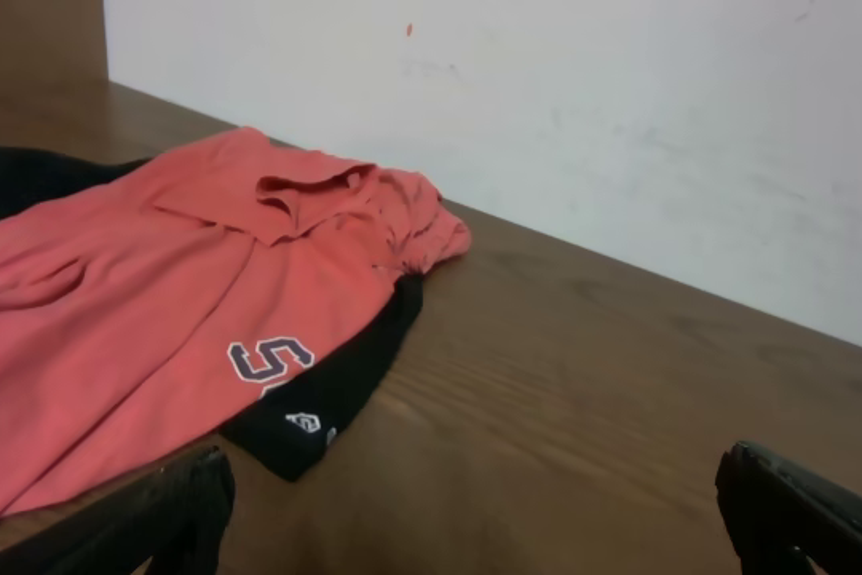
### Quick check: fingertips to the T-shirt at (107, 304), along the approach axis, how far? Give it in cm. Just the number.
18.1

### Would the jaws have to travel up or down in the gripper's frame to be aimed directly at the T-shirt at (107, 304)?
down

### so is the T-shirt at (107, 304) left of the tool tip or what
Yes

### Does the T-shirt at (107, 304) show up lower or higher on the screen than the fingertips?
Higher

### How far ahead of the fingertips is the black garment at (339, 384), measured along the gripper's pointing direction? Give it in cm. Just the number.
19.1

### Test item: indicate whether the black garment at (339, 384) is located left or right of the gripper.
left

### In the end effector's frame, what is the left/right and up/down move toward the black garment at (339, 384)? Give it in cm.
8.6 left / 12.2 down

